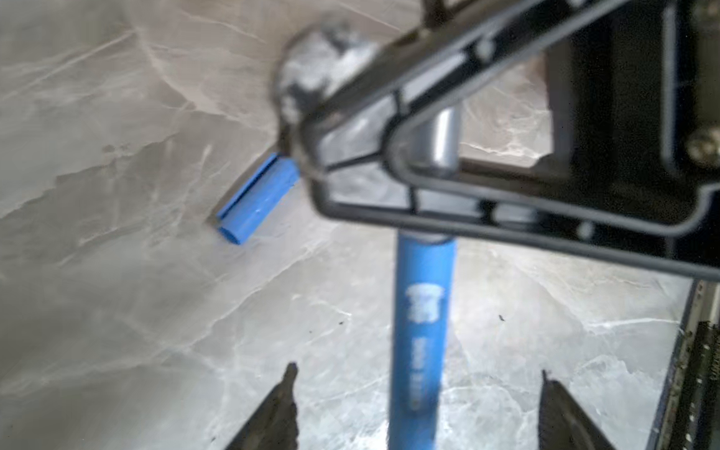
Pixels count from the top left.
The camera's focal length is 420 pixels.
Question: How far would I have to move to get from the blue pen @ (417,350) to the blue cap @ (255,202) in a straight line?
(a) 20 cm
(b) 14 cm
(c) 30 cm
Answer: (b) 14 cm

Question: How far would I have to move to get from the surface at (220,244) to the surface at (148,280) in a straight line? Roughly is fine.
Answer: 3 cm

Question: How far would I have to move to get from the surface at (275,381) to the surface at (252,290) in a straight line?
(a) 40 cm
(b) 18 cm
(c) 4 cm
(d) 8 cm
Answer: (c) 4 cm

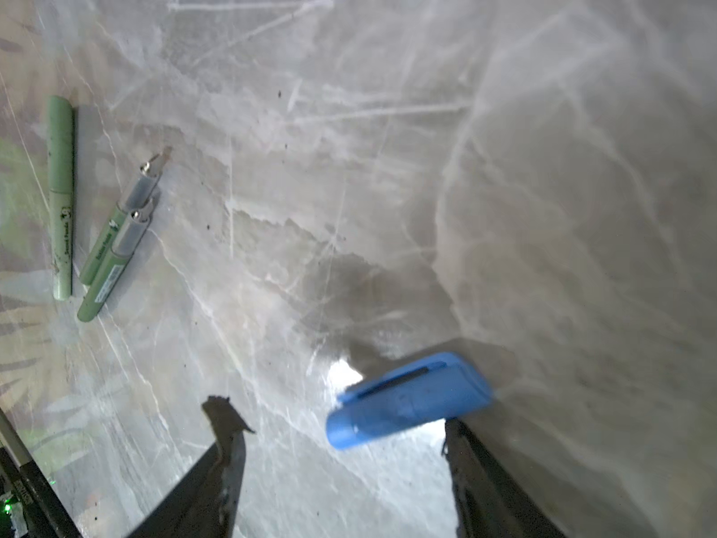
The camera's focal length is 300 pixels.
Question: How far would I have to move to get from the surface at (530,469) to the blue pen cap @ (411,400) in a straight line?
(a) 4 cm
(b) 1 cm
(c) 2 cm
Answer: (a) 4 cm

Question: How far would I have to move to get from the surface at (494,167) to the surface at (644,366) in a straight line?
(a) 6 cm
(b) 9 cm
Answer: (a) 6 cm

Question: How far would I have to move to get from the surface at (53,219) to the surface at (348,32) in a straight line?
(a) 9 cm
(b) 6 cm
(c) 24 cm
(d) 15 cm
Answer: (c) 24 cm

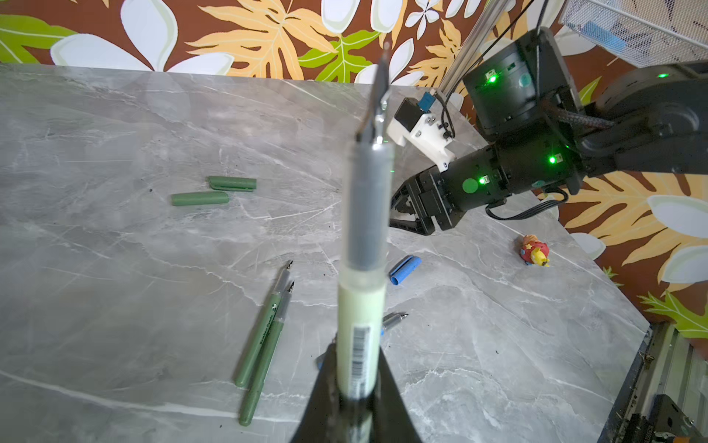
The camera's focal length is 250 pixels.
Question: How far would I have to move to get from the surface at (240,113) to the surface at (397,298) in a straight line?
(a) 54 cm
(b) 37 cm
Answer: (b) 37 cm

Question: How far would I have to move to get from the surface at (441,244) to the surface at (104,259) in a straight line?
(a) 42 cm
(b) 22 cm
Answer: (a) 42 cm

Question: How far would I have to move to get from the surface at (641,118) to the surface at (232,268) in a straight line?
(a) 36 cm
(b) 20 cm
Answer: (a) 36 cm

